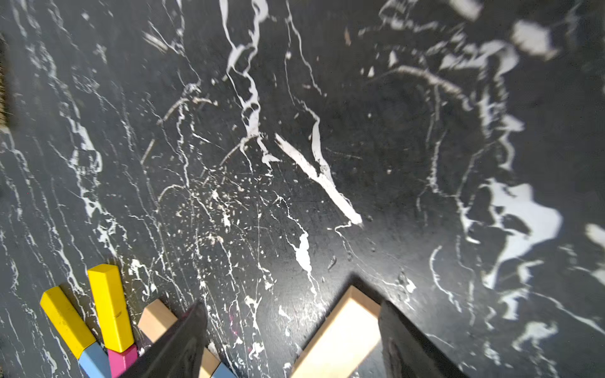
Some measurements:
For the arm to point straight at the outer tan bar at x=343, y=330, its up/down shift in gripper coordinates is 5.5 centimetres down.
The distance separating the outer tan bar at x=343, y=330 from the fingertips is 7.0 centimetres.
